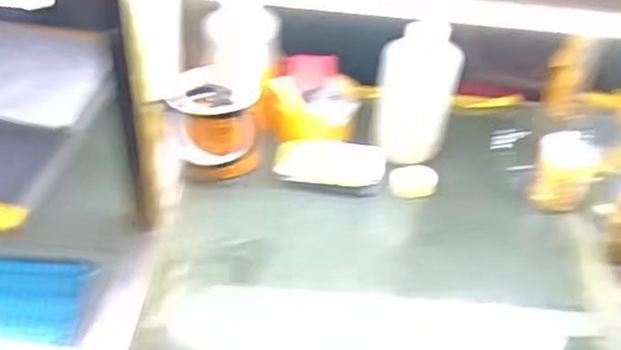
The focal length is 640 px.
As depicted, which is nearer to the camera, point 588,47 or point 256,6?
point 256,6

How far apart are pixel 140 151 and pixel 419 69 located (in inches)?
12.65

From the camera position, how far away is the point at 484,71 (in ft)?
4.52

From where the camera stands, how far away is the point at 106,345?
1.855 ft

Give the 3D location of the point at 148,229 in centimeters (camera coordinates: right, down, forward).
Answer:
(-16.7, 5.6, 66.2)

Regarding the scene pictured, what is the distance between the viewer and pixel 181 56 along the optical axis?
824mm

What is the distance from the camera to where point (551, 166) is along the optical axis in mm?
727

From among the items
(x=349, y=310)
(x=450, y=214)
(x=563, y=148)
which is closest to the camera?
(x=349, y=310)

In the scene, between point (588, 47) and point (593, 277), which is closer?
point (593, 277)

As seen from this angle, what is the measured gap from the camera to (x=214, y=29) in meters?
0.73

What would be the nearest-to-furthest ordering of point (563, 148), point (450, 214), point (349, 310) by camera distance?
point (349, 310), point (563, 148), point (450, 214)

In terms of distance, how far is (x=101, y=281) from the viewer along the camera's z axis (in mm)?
610

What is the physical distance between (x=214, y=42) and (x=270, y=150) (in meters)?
0.14

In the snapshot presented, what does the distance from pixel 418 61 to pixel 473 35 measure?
27.92 inches

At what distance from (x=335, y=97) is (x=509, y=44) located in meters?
0.70

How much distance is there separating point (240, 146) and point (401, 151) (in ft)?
0.65

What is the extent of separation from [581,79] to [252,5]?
1.516 ft

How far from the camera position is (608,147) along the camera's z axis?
3.014ft

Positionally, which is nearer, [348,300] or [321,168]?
[348,300]

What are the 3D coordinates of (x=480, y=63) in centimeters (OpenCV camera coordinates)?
(36.6, -24.0, 138.1)

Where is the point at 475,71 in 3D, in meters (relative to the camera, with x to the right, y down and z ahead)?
(0.358, -0.223, 1.388)

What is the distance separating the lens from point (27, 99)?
830 millimetres

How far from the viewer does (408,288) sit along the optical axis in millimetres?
657
